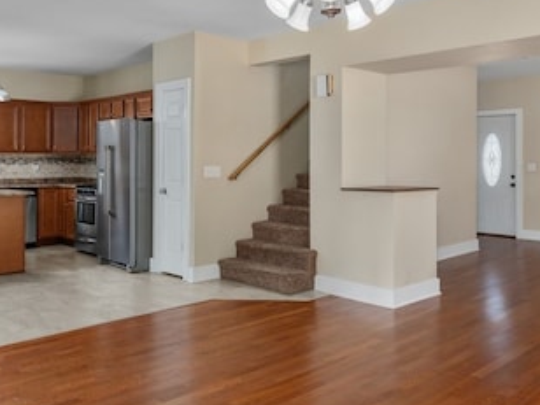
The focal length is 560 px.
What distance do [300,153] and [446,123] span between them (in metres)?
1.95

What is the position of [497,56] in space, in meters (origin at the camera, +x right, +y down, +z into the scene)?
(1.91, -1.22, 4.45)

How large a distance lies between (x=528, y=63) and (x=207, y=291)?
17.0ft

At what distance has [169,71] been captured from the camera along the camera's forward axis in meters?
6.24

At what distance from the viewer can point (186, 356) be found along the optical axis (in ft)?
12.2

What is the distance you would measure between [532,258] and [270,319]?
4007mm

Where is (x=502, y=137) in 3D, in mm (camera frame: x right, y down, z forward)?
(3746, -1049, 8614)

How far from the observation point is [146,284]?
5.88 metres

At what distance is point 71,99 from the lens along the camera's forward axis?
9256 mm

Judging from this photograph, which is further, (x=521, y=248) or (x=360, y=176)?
(x=521, y=248)

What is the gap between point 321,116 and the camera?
5337 millimetres

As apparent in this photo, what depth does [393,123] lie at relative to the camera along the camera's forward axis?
6.23 metres

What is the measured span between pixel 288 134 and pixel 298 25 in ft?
12.2

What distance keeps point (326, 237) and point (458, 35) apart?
2261mm

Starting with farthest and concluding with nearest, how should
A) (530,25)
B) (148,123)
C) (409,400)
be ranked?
(148,123), (530,25), (409,400)

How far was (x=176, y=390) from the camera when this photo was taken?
3.21m

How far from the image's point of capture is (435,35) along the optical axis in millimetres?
4275

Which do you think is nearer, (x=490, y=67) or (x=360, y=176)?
(x=360, y=176)

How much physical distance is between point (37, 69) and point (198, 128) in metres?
4.05

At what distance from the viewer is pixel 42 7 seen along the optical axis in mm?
5034

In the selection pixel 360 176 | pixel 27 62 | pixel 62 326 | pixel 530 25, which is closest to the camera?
pixel 530 25

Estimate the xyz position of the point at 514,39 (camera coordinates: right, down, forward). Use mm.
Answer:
(1763, -1174, 3788)

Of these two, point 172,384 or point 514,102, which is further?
point 514,102
